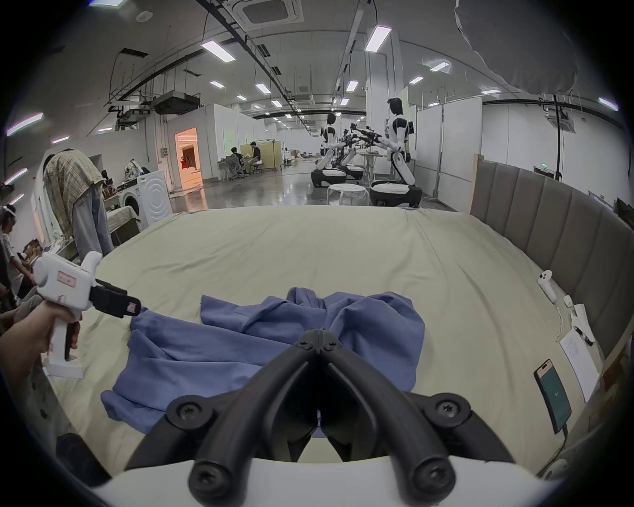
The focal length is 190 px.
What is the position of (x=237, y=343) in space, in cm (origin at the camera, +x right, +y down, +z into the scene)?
(-12.1, 13.6, 24.8)

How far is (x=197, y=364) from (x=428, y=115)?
4.314 m

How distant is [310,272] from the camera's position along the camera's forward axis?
442 millimetres

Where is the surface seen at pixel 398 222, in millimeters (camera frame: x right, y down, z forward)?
(341, -129, 732)

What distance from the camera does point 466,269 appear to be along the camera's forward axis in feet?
1.386

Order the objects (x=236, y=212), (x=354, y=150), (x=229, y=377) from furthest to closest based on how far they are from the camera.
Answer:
(x=354, y=150), (x=236, y=212), (x=229, y=377)

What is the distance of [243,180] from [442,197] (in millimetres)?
5668

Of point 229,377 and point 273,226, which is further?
point 273,226

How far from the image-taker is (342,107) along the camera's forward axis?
616.5 centimetres

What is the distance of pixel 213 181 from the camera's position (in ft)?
20.263

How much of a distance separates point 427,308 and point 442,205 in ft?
10.540

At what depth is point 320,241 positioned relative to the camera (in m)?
0.584

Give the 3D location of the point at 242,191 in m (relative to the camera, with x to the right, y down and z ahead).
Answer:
(-1.781, -1.479, 4.112)

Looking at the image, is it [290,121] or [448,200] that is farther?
[290,121]

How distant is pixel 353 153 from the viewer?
442.5 cm

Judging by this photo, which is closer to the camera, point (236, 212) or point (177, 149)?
point (236, 212)

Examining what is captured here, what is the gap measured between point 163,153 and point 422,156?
8.484 meters

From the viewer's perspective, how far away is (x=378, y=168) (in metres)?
4.940

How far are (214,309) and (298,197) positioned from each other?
3.092 metres

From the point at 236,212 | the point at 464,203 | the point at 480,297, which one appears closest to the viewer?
the point at 480,297

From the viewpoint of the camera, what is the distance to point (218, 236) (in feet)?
2.119

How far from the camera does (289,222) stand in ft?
2.424

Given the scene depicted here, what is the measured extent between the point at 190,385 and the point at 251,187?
5.021m
